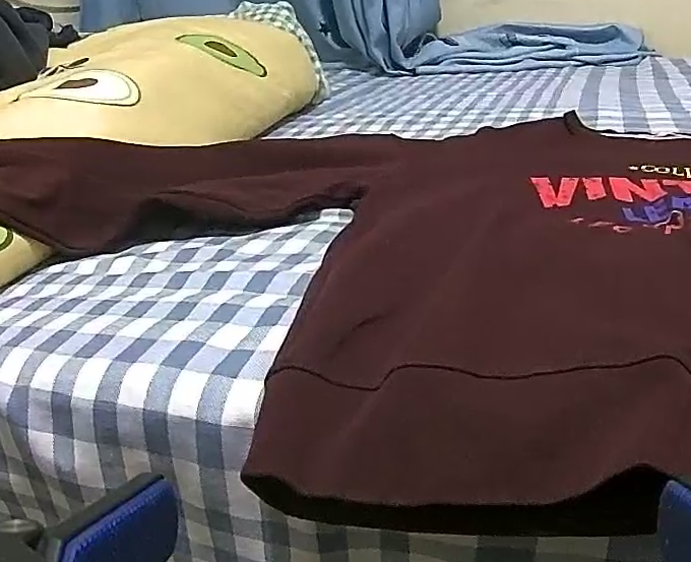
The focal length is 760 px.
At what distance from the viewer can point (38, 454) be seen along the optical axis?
0.388m

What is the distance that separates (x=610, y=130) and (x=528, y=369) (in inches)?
22.75

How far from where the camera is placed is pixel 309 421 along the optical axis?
12.45 inches

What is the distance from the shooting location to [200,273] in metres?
0.503

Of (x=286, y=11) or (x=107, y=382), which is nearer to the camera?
(x=107, y=382)

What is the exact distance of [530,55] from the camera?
1529 millimetres

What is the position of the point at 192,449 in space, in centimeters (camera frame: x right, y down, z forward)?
(-7.5, 8.1, 35.7)

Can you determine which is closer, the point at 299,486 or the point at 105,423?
the point at 299,486

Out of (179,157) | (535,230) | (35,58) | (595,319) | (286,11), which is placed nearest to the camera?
(595,319)

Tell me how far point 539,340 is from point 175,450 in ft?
0.602

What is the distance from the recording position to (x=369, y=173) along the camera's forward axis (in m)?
0.680

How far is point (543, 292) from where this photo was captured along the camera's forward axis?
381mm

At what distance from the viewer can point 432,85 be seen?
137.4 cm

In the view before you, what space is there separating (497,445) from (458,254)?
163mm

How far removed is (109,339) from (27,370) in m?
0.051

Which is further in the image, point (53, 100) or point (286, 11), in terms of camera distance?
point (286, 11)

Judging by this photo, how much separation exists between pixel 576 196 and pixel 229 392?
0.350 meters

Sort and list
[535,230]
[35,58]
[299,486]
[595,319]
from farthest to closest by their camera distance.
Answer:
1. [35,58]
2. [535,230]
3. [595,319]
4. [299,486]

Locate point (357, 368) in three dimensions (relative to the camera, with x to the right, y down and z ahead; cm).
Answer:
(0.5, 4.0, 34.2)

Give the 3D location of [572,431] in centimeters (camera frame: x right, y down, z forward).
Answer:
(9.0, 6.0, 28.7)

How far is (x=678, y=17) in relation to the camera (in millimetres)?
1551

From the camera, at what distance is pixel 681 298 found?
353 millimetres

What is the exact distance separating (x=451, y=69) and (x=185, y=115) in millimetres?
846
